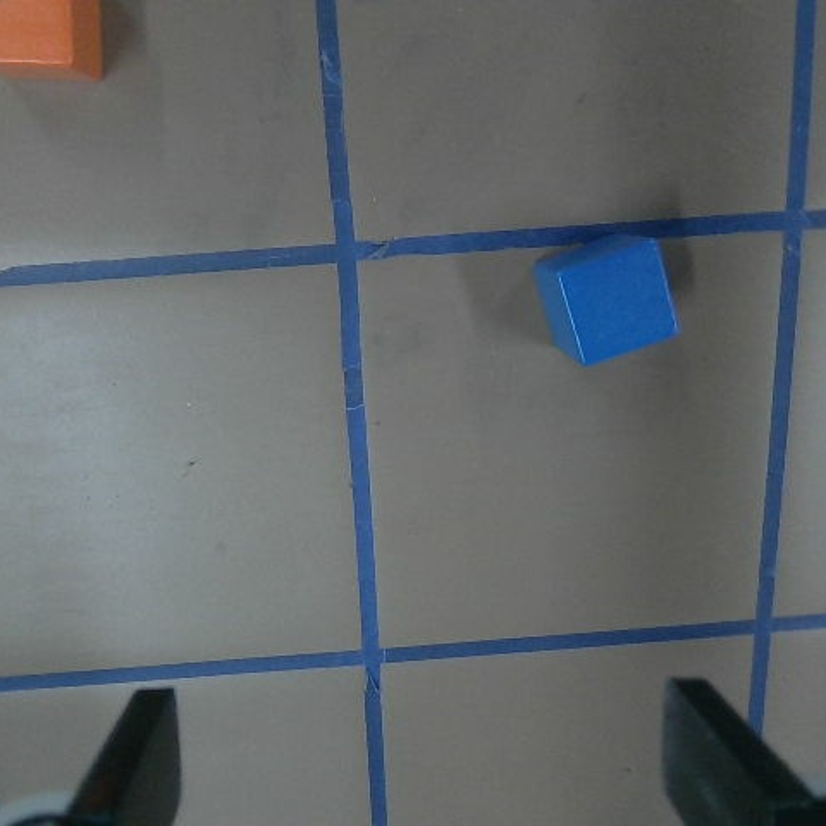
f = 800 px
Give me the depth of the blue block at (x=603, y=291). Measure in centimetres.
37.7 cm
Need the vertical delta between the gripper's pointing axis and the blue block at (x=603, y=291) in gripper coordinates. Measure in centimetres.
Up 9.5 cm
State the lateral offset of the blue block at (x=603, y=291) with respect to the gripper tips. Measure in centimetres.
Right 10.4 cm
